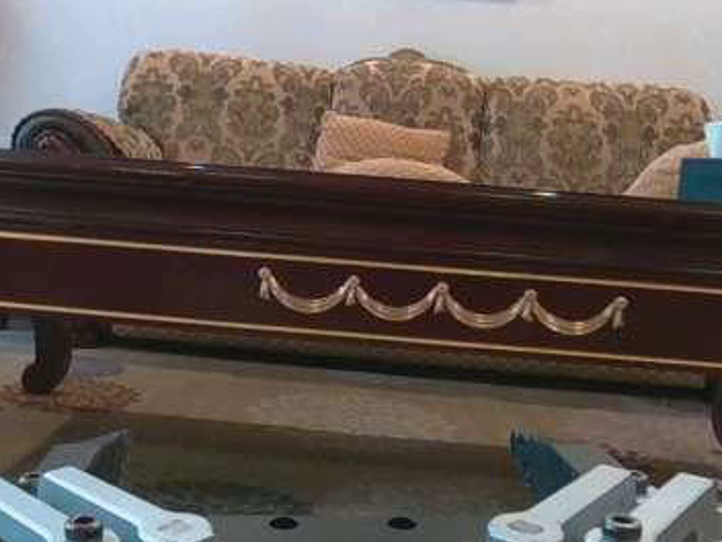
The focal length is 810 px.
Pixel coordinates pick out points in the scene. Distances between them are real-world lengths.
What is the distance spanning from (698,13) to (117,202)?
109.54 inches

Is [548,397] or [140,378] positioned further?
[548,397]

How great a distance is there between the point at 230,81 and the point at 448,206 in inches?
78.73

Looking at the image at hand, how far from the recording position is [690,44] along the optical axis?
312.6 cm

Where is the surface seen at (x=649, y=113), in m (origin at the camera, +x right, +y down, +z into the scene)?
(0.972, -0.536, 2.826)

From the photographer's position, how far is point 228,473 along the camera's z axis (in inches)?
54.17

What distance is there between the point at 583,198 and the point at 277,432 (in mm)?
895

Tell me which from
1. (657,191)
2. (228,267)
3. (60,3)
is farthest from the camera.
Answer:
(60,3)

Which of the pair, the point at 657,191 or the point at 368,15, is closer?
the point at 657,191

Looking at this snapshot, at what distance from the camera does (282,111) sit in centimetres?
280.5

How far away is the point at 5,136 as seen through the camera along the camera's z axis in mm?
3001

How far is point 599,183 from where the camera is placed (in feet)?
9.144

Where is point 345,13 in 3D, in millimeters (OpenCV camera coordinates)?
(-64, -992, 3088)

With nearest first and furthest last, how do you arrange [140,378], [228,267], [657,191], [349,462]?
[228,267] < [349,462] < [140,378] < [657,191]

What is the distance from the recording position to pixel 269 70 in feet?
9.303

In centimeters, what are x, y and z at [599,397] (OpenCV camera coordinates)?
(63.8, 34.0, 224.1)

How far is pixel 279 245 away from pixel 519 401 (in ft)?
4.110

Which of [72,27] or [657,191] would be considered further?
[72,27]

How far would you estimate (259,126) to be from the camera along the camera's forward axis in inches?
109.89

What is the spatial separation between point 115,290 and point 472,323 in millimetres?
454

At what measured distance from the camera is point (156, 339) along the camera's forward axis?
220.8cm

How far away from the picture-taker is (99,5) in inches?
120.25

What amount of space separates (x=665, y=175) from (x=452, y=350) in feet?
5.532
